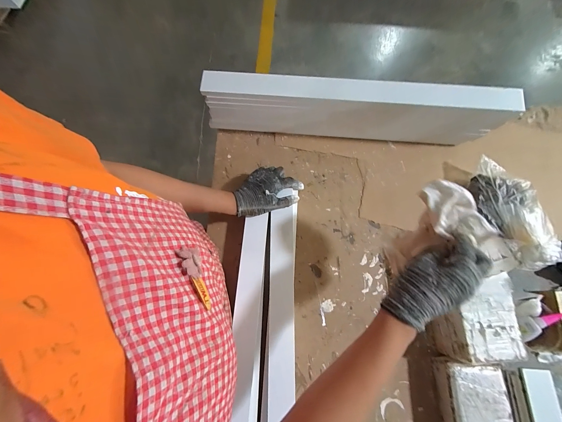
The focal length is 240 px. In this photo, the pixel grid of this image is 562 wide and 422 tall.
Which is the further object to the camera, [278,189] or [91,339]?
[278,189]

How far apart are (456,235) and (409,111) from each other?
11.93 inches

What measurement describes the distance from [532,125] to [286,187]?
2.281 ft

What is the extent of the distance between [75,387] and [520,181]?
779 mm

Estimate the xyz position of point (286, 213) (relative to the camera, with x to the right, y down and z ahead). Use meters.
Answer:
(0.011, 0.005, 0.524)

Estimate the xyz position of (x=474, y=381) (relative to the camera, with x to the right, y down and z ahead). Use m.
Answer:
(0.354, 0.312, 0.438)

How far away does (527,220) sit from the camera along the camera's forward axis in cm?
50.6

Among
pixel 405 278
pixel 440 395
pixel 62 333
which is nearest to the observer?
pixel 62 333

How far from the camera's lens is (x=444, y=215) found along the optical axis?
32.4cm

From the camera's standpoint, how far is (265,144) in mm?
635

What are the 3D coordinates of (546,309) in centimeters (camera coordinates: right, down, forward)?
(52.1, 19.3, 46.9)

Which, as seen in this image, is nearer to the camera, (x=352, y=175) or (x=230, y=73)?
(x=230, y=73)

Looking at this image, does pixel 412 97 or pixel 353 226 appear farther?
pixel 353 226

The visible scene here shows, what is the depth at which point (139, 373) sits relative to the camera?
0.161 metres

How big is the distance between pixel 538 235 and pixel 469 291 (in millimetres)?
373

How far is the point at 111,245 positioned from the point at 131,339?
71mm

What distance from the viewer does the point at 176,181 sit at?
0.446 meters

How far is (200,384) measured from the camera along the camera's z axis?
20.7 centimetres

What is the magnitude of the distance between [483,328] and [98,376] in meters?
0.564

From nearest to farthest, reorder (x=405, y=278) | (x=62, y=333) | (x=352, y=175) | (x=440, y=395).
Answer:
(x=62, y=333) < (x=405, y=278) < (x=440, y=395) < (x=352, y=175)

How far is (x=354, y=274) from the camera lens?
546 mm

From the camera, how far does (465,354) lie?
0.424m

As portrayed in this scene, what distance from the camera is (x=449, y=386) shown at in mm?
445
